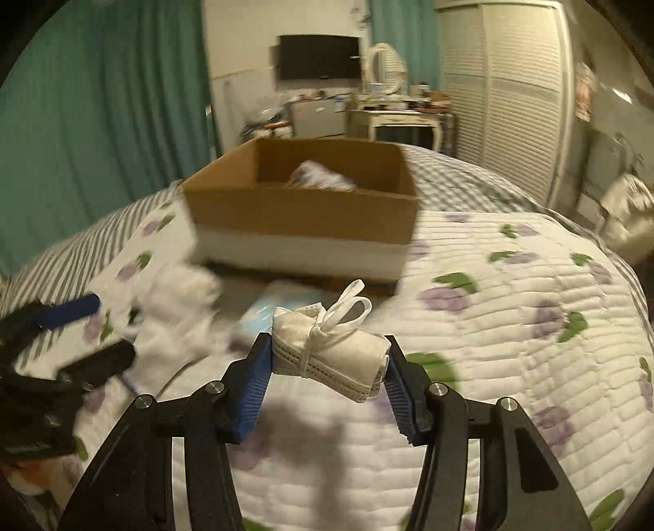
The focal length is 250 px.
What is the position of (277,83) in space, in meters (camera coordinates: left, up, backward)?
(0.387, 1.517, -1.557)

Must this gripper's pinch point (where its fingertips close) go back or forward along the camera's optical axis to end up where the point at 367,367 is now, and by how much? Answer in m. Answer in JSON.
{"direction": "back", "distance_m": 0.041}

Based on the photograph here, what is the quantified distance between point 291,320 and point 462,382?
0.439 feet

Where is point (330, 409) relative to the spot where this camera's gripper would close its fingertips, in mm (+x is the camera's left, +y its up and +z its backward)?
(-2, -51, -17)

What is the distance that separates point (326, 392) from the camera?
0.513 feet

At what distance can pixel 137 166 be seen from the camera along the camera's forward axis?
1.492 m

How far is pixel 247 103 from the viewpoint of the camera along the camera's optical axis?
1.587m

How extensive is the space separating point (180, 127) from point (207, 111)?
25.9 centimetres

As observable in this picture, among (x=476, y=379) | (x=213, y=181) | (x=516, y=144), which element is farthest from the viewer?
(x=516, y=144)

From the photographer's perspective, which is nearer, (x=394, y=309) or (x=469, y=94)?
(x=394, y=309)

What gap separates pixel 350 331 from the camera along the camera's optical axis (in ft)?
0.327

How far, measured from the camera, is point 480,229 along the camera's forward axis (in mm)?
310

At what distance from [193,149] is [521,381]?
7.432ft

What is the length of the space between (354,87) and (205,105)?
4.190 feet

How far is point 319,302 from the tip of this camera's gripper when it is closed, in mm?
95

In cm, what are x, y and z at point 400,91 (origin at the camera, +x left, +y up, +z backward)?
(-69.8, 171.9, -183.5)

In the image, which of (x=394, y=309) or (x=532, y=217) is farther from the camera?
(x=532, y=217)

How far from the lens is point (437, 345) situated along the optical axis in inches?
6.97

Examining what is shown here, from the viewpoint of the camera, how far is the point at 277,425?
0.452 ft

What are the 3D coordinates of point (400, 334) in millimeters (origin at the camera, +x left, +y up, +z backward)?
(-59, -48, -192)

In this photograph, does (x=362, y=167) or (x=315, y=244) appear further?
(x=362, y=167)

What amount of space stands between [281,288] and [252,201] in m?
0.083

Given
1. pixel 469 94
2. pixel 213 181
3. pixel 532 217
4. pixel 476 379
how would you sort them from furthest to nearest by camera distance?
pixel 469 94, pixel 532 217, pixel 213 181, pixel 476 379

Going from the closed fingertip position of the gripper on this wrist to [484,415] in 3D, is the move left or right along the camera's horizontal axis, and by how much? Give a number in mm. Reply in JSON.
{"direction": "right", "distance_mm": 51}

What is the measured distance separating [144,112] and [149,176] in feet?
1.849

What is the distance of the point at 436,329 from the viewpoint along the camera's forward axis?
0.619 ft

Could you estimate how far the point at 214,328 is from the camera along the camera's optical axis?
0.216m
